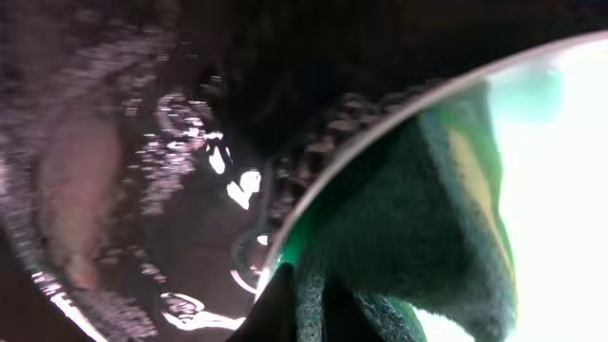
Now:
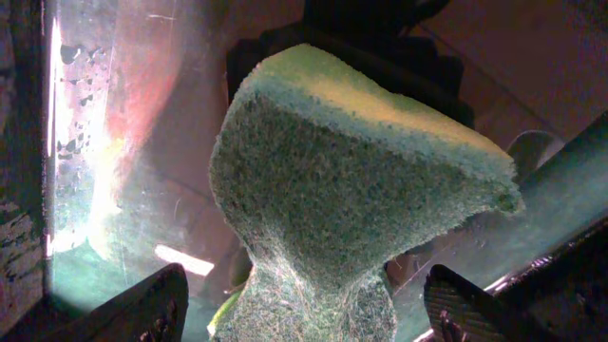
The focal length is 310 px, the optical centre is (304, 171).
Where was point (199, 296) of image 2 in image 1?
out of view
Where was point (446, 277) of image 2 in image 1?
on the gripper
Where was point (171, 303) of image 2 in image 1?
on the gripper
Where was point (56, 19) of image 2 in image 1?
out of view
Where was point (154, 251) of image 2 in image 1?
out of view
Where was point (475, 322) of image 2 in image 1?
on the gripper
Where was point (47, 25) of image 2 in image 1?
out of view
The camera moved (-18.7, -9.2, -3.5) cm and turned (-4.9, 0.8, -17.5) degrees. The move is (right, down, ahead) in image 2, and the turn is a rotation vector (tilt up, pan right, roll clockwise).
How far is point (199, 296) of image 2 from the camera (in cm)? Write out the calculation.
Match in image 1: out of view, so can't triangulate
Depth: about 14.2 cm
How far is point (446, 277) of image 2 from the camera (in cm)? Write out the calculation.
Match in image 1: it moves with the camera, so can't triangulate
Depth: about 8.3 cm
